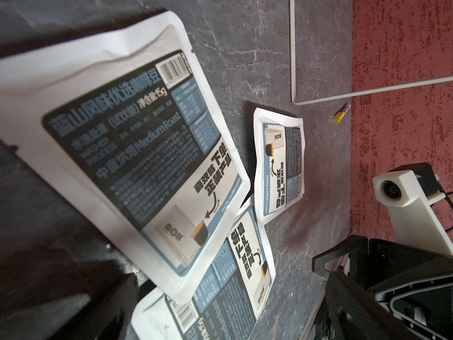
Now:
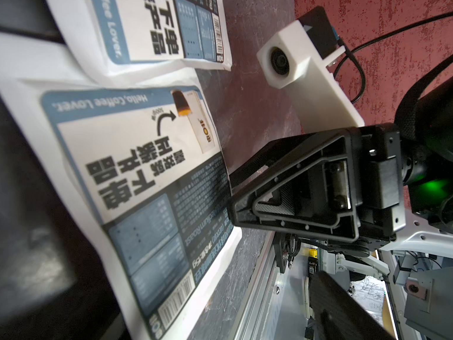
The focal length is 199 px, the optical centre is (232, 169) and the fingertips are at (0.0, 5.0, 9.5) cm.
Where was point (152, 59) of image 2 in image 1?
[274, 210]
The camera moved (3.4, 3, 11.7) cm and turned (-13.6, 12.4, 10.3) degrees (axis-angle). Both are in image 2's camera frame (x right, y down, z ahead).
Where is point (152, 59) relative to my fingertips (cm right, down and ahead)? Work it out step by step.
In image 1: (274, 210)
Lens distortion: small, but non-square pixels can throw off triangulation
Depth by eye ~ 8.4 cm
Right of the camera ~ -3.3 cm
Down from the camera ~ -4.3 cm
Offset = (right, down, depth) - fingertips = (-3.3, -4.3, 8.4) - (0.0, 5.0, 9.5) = (-3.3, -9.3, -1.1) cm
Would the fingertips close on that exact spot? no
